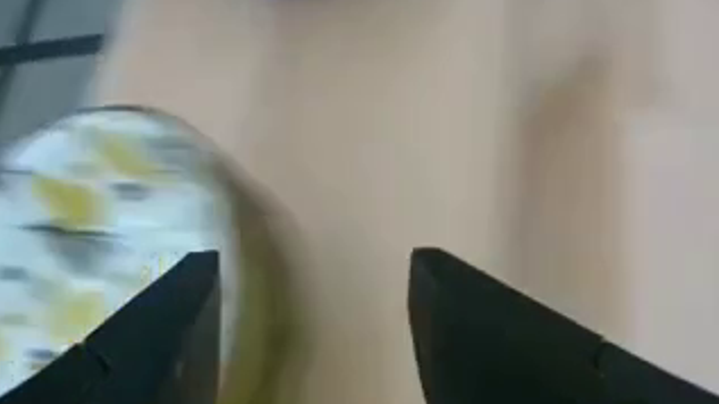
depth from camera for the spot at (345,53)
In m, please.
Looking through the camera, the spot at (345,53) is about 0.302 meters away.
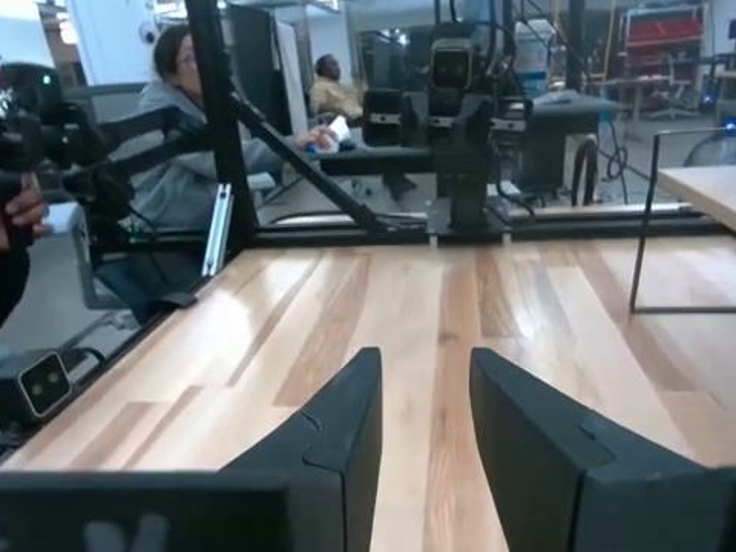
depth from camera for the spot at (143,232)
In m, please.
Looking through the camera, the spot at (143,232) is about 0.881 meters away.
